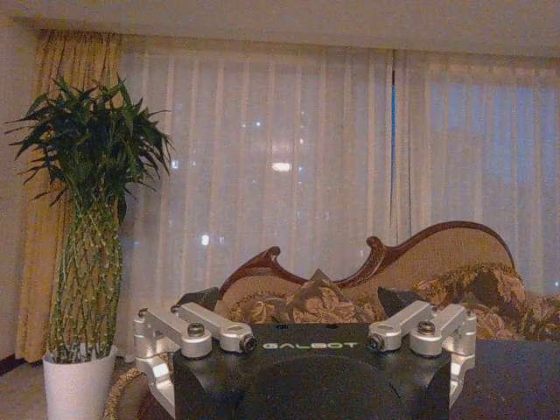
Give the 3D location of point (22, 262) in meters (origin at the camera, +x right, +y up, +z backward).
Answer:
(-1.792, -0.338, -2.362)

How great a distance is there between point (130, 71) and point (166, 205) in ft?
3.40

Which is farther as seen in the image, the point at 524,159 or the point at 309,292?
the point at 524,159

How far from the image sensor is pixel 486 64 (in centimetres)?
270.0

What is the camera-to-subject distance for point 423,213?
102.79 inches

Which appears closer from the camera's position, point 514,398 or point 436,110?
point 514,398

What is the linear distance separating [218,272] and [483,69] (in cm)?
259.0

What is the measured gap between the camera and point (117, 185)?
5.996 ft

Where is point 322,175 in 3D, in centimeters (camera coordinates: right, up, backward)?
(30.3, 28.8, -257.4)

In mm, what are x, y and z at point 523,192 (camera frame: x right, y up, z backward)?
(1863, 163, -2638)

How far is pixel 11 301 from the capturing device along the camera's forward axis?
2.28m

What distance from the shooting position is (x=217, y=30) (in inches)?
91.74

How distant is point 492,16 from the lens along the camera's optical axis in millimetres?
2027

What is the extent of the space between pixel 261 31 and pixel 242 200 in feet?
3.85

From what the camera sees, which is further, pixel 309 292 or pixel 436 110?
pixel 436 110

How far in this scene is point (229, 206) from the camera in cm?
255.5

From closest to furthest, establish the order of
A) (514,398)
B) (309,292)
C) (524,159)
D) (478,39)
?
(514,398)
(309,292)
(478,39)
(524,159)

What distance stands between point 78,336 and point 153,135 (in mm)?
1118

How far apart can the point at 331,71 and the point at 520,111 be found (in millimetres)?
1525

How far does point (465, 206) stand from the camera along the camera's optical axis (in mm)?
2620

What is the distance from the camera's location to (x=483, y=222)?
2.60 meters

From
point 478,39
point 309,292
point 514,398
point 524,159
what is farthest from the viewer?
point 524,159

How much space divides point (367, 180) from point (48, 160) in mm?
1993
